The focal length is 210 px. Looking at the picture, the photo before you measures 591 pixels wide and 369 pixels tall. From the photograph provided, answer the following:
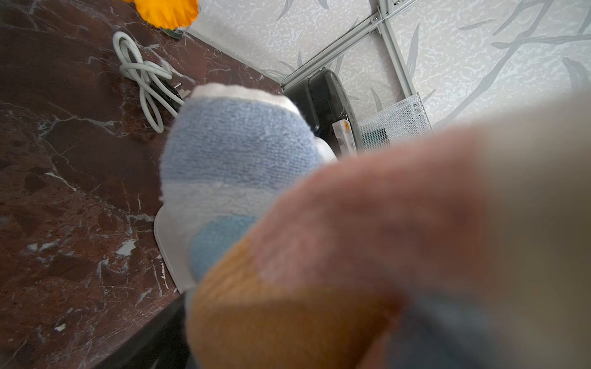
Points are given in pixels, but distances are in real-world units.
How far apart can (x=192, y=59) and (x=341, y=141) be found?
1.128 ft

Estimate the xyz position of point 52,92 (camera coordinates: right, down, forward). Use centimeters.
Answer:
(-27.1, -9.6, 23.2)

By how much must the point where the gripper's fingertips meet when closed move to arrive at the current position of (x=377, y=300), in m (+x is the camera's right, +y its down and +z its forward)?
(0.024, -0.019, -0.036)

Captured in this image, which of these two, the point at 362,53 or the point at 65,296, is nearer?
the point at 65,296

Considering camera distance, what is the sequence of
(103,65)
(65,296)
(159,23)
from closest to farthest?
(159,23)
(65,296)
(103,65)

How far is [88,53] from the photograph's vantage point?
27.3cm

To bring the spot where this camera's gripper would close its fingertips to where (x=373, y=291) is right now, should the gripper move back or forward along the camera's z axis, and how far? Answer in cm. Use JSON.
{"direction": "back", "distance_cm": 3.6}

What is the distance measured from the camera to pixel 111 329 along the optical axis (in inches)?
8.42

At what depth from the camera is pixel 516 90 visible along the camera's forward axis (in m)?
0.541

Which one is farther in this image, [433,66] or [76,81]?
[433,66]

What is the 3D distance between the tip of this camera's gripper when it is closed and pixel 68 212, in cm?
26.3

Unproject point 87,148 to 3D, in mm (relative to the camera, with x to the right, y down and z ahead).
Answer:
(-242, -39, 243)

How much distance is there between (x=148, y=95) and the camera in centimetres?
31.3

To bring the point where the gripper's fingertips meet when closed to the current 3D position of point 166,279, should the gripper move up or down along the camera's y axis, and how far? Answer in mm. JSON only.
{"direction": "down", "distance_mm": 67}

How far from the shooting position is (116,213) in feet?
0.810

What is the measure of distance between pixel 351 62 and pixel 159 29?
0.580 metres

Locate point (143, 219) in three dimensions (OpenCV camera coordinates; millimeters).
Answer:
(-195, 44, 268)

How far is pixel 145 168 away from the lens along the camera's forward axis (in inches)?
11.39

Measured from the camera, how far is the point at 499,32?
54.5cm

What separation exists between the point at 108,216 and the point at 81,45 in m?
0.214

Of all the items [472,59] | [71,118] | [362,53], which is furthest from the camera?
[362,53]

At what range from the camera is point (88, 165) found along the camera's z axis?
238mm

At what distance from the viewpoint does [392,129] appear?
65.1 centimetres

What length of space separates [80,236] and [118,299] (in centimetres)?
7.4

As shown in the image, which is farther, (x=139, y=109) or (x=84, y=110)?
(x=139, y=109)

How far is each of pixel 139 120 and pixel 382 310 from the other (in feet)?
1.208

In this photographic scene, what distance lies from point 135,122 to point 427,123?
68.6 cm
